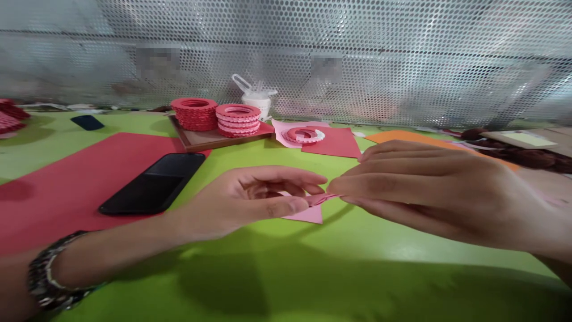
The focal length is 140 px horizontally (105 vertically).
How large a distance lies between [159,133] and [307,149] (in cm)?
40.9

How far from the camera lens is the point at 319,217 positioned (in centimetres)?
19.3

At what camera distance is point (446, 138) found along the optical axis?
505 millimetres

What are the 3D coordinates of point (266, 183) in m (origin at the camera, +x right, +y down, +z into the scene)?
(-0.015, 0.030, 0.138)

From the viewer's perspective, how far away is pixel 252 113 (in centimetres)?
36.0

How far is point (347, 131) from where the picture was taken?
1.550 feet

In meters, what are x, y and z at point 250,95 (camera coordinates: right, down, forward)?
(-0.097, -0.268, 0.442)

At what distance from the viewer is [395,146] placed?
0.108 metres

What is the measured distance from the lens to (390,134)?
19.37 inches

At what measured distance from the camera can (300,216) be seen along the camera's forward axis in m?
0.194

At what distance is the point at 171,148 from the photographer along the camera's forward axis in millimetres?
337

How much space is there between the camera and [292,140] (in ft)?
1.287

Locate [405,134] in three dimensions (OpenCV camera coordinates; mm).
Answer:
(451, -126, 514)

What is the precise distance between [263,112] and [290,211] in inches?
19.36
